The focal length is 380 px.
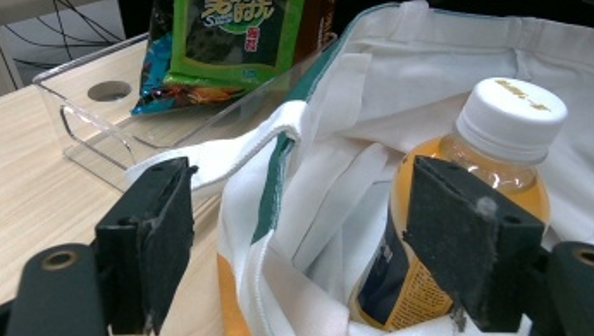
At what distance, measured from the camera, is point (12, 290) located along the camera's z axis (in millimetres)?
231

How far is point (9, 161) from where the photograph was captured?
1.044 ft

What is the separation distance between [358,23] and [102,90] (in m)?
0.33

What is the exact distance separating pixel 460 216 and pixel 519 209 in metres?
0.01

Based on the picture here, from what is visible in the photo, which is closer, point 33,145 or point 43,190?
point 43,190

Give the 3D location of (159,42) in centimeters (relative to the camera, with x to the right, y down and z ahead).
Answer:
(-12.5, -11.4, 32.7)

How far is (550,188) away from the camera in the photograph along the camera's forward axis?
0.31 metres

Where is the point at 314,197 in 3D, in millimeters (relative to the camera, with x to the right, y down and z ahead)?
(13, 23, 302)

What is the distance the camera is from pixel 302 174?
31.1 centimetres

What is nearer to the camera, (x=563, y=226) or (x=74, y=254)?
(x=74, y=254)

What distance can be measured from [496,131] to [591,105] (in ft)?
0.75

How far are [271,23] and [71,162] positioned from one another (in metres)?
0.22

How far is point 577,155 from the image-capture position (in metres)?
0.30

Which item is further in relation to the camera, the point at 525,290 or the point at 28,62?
the point at 28,62

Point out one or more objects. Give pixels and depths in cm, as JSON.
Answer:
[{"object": "orange drink bottle", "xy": [422, 295], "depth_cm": 17.6}]

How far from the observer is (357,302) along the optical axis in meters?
0.23

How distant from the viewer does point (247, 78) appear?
36.5cm

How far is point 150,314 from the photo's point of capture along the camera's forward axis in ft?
0.23
